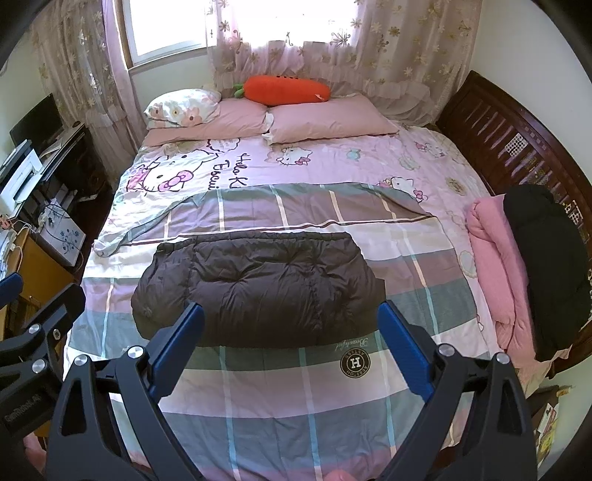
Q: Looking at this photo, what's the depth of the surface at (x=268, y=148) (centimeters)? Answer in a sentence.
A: The distance between the camera and the surface at (x=268, y=148) comes out to 98.6cm.
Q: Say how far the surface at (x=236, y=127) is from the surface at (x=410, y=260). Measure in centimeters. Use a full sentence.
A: distance from the surface at (x=236, y=127) to the surface at (x=410, y=260) is roughly 97.0cm
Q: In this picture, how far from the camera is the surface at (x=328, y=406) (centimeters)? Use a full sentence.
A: The surface at (x=328, y=406) has a depth from the camera of 44.7cm.
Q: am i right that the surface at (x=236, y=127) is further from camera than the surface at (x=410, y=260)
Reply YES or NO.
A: YES
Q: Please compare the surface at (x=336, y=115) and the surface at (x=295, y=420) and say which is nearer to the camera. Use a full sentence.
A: Looking at the surface at (x=336, y=115) and the surface at (x=295, y=420), the camera sits closer to the surface at (x=295, y=420).
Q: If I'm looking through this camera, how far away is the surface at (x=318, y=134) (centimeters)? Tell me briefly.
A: The camera is separated from the surface at (x=318, y=134) by 100.1cm.
